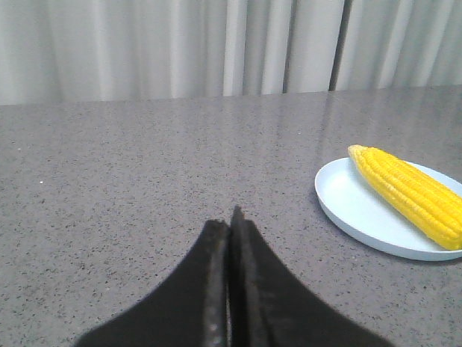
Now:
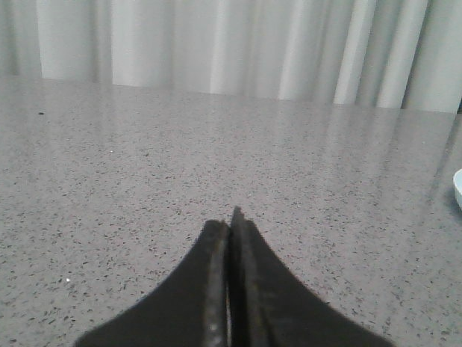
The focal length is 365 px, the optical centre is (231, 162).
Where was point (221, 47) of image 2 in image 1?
[104, 57]
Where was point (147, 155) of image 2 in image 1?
[43, 202]
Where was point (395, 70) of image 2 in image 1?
[272, 61]
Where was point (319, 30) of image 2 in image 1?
[198, 30]
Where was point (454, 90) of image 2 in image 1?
[324, 72]
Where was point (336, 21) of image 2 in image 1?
[214, 20]
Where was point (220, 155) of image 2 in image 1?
[118, 187]
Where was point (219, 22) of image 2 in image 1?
[96, 33]
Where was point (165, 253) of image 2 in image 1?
[75, 317]
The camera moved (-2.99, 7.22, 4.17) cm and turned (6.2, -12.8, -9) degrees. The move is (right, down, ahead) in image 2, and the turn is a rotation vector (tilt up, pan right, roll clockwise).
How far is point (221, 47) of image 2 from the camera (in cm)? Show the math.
In image 1: (104, 57)
Lens distortion: small
Corrected for the turn = (104, 57) rotated by (-6.2, 12.8, 9) degrees = (205, 91)
Parallax in y = 91 - 47 = 44 px
Pixels from centre = 91 - 162 = -71 px
Depth = (focal length · move down - pixels from centre · move ahead) / parallax = (365 · 7.22 - (-71) · 4.17) / 44 = (2635.3 - (-296.07)) / 44 = 2931.37 / 44 = 66.6 cm
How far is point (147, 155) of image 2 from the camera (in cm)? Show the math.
In image 1: (43, 202)
Lens distortion: small
Corrected for the turn = (43, 202) rotated by (-6.2, 12.8, 9) degrees = (129, 216)
Parallax in y = 216 - 155 = 61 px
Pixels from centre = 216 - 162 = 54 px
Depth = (focal length · move down - pixels from centre · move ahead) / parallax = (365 · 7.22 - 54 · 4.17) / 61 = (2635.3 - 225.18) / 61 = 2410.12 / 61 = 39.5 cm
